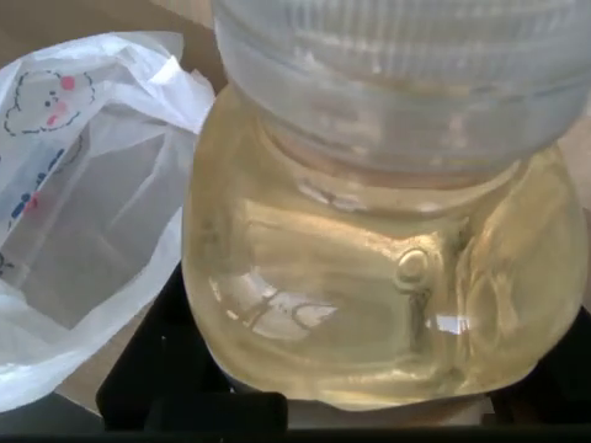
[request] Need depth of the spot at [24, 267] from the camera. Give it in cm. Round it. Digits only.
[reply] 36
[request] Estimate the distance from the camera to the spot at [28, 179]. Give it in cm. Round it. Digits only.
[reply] 38
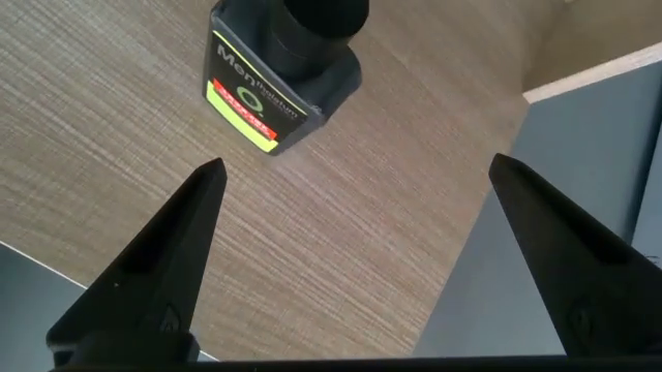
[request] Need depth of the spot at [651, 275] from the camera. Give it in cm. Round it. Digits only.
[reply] 7
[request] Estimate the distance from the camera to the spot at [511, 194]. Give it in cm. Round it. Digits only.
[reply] 11
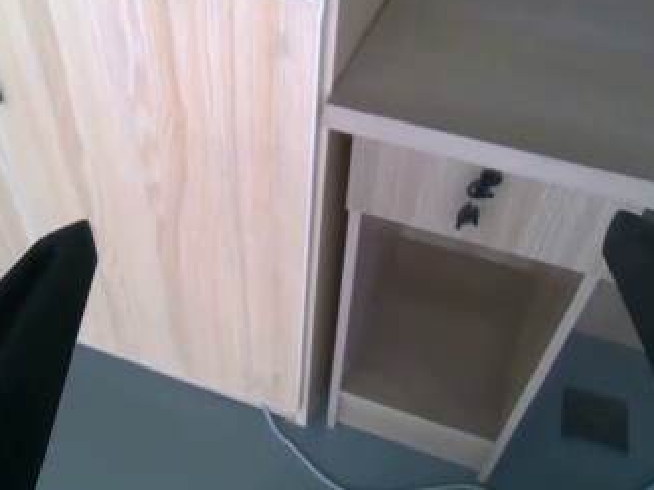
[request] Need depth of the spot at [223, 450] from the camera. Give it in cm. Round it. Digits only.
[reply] 102
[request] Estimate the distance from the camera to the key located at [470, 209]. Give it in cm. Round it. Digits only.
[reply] 63
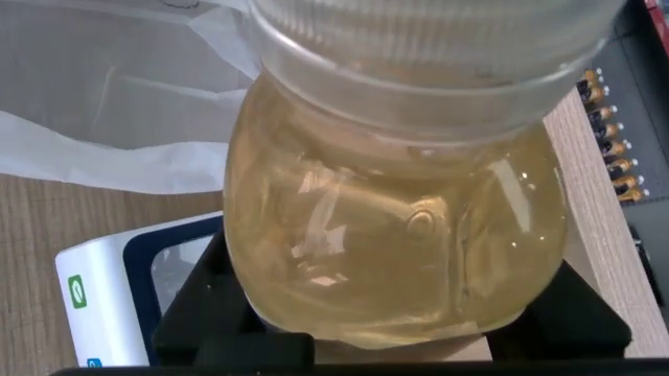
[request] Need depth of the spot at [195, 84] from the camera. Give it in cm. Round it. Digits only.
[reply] 30
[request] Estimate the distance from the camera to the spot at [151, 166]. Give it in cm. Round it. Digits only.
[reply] 16
